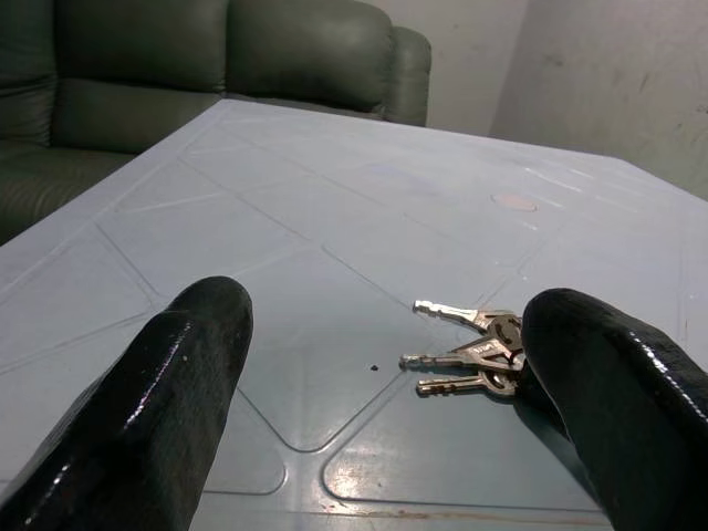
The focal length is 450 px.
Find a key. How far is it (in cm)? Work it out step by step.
Pixel: (492, 382)
Endpoints: (418, 382), (515, 384)
Span in pixels = √((515 − 418)² + (384 − 382)²) = 97 px
True span ≈ 4.6 cm
Depth = focal length × true span / span in pixels = 450 × 4.6 / 97 = 21.3 cm
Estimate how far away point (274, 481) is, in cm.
14.7
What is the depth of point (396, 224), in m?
0.37
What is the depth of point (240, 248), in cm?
28.8
